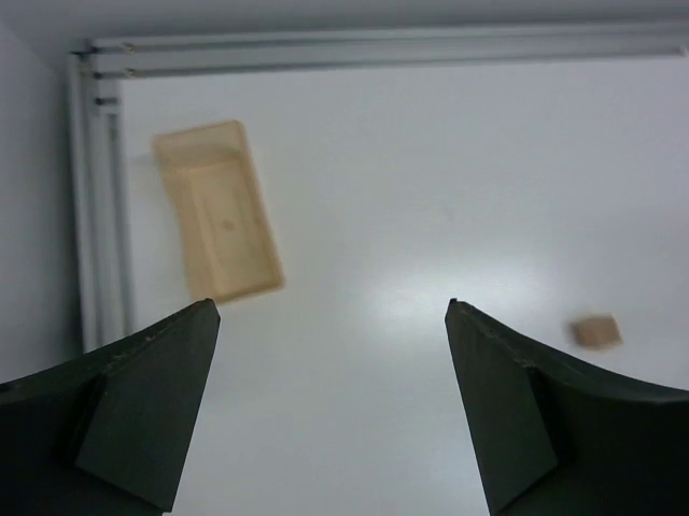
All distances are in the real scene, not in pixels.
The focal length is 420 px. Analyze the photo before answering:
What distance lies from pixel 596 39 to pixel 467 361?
1.883ft

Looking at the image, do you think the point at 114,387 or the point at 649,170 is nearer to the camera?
the point at 114,387

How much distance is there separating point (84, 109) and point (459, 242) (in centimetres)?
42.8

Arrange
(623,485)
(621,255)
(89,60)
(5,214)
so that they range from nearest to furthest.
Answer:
(623,485)
(5,214)
(89,60)
(621,255)

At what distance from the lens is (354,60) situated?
475 mm

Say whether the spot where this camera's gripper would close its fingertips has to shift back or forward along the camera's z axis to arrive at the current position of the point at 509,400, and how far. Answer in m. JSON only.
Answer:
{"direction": "back", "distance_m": 0.057}

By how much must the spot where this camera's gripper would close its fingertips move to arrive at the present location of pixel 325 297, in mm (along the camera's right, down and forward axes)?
(-17, 22, 290)

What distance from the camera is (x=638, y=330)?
1.587ft

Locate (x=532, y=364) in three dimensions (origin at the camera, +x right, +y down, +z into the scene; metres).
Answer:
(0.037, 0.022, 0.085)

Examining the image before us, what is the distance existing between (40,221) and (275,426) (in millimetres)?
331

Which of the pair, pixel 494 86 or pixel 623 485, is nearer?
pixel 623 485

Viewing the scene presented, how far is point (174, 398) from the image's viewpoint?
11.4 cm

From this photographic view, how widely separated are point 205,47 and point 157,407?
1.504 feet

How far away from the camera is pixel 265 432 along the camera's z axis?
1.362 ft

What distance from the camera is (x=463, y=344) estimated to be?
0.128 meters

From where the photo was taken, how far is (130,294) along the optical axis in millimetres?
417

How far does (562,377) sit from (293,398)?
0.378 metres

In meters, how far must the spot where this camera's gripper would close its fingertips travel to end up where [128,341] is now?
0.066

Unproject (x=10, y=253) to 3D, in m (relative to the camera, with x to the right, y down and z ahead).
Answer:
(-0.325, -0.005, 0.400)

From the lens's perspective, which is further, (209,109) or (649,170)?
(649,170)

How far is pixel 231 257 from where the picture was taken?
16.98 inches

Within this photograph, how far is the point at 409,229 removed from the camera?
460 mm

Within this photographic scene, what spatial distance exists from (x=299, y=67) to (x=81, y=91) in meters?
0.236

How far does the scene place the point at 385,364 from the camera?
0.439 m

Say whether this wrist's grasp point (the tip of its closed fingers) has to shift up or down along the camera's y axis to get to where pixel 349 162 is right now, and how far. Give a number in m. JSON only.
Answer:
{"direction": "up", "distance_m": 0.123}

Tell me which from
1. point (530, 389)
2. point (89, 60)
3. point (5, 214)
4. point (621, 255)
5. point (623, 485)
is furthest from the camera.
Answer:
point (621, 255)

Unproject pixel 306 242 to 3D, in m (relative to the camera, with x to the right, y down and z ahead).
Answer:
(-0.044, -0.017, 0.443)
